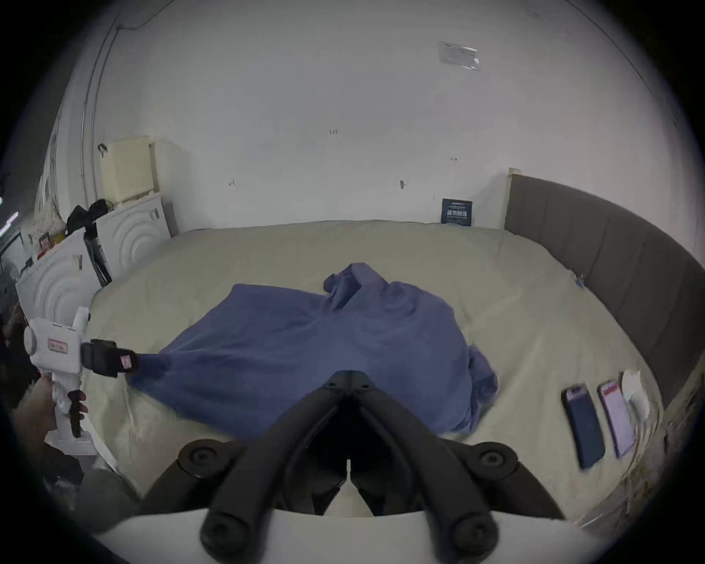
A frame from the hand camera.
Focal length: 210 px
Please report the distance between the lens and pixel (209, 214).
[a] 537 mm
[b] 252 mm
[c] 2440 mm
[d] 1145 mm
[d]
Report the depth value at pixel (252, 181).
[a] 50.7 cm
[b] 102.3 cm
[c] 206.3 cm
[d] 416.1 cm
[b]
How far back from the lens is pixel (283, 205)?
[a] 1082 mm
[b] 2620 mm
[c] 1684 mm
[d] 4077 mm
[a]
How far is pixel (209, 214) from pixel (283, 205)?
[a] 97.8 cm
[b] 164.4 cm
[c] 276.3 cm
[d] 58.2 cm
[d]
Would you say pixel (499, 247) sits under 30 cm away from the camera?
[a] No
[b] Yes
[a]
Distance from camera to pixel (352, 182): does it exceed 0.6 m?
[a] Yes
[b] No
[a]
